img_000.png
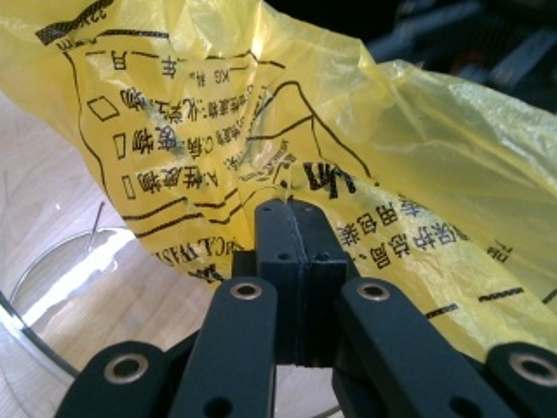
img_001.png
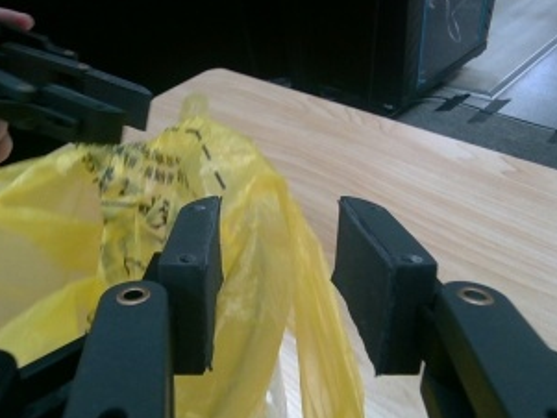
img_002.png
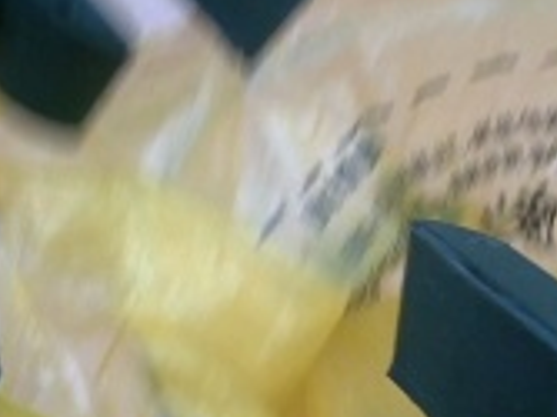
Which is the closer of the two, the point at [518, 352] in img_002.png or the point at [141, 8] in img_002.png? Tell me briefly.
I'd say the point at [518, 352] in img_002.png.
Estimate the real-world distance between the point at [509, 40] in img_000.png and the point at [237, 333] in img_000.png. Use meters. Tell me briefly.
The distance is about 0.21m.
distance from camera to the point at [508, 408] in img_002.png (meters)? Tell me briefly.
I'd say 0.08m.
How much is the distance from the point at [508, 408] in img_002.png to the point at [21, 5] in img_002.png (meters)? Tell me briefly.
They're about 0.08m apart.
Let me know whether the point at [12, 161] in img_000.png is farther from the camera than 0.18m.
yes
